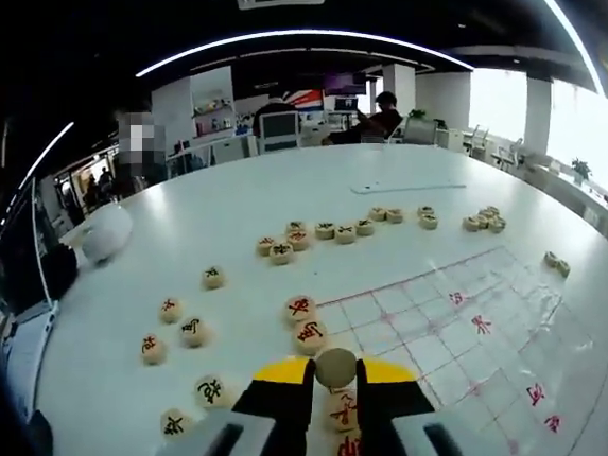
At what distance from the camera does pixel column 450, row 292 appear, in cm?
17.3cm
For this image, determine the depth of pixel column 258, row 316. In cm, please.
18.1cm
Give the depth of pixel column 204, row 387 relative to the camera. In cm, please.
11.2cm
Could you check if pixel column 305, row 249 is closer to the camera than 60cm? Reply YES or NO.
YES
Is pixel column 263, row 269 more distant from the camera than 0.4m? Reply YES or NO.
NO
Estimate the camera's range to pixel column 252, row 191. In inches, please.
18.8in
